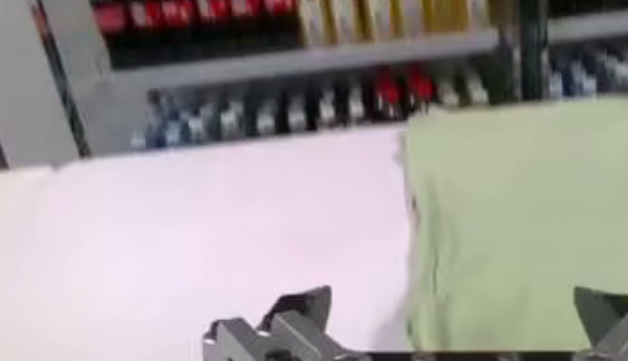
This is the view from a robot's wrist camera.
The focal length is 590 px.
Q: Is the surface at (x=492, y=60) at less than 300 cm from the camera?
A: Yes.
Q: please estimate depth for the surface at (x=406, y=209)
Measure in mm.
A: 436 mm.
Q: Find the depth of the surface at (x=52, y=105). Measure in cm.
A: 206.8 cm.
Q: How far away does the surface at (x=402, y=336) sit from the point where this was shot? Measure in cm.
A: 33.0 cm.
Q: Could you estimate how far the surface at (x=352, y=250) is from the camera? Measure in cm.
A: 40.2 cm.
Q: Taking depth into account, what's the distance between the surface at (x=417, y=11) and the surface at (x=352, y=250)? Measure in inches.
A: 34.8 in.
